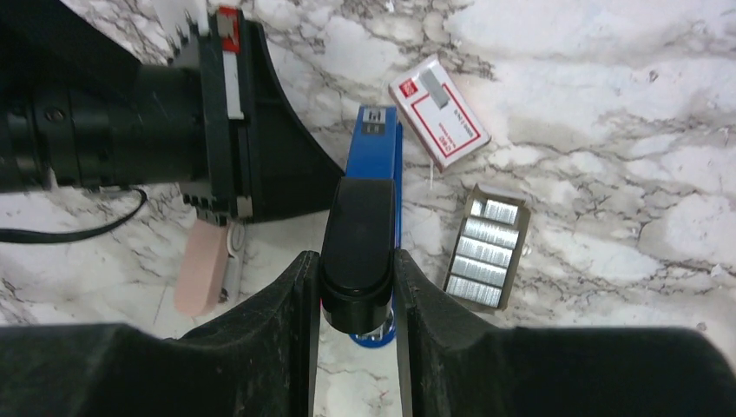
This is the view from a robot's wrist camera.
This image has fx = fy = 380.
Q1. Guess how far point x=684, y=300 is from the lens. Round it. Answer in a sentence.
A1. The camera is 9 inches from point x=684, y=300.

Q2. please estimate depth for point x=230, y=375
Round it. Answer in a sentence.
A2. The depth is 2 inches.

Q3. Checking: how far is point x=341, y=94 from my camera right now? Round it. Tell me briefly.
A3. Looks like 10 inches.

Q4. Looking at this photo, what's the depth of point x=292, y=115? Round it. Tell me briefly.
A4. Roughly 8 inches from the viewpoint.

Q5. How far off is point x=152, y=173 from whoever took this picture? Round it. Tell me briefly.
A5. Looks like 7 inches.

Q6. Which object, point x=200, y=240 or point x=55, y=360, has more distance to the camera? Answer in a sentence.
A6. Point x=200, y=240 is deeper.

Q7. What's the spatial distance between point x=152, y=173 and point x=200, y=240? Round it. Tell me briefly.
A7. approx 3 inches

